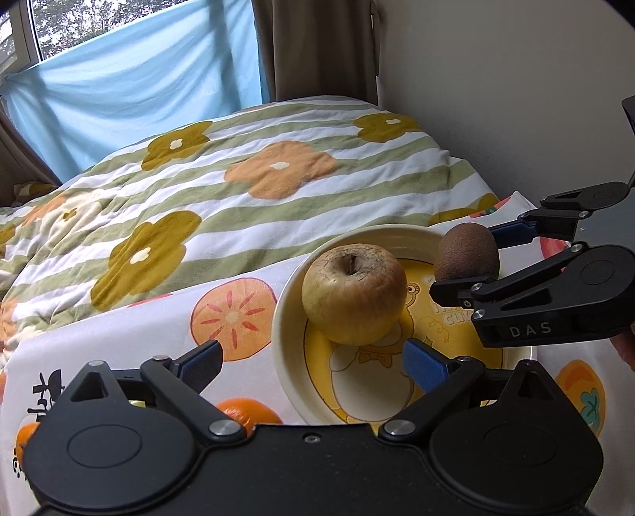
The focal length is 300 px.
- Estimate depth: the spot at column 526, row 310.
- 3.8 in
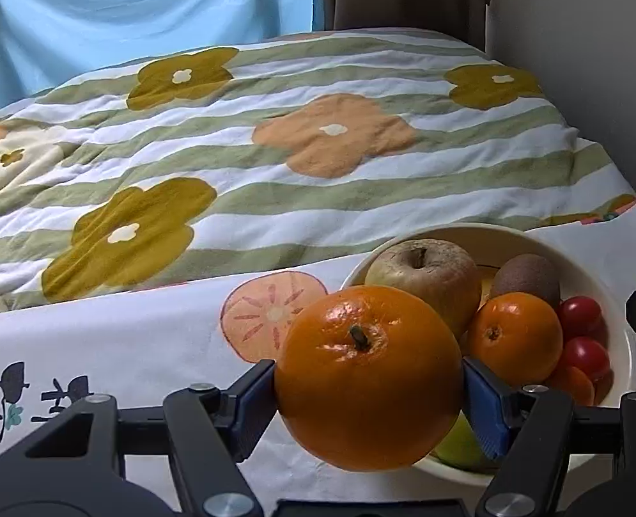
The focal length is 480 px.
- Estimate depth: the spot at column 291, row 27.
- 56.9 in
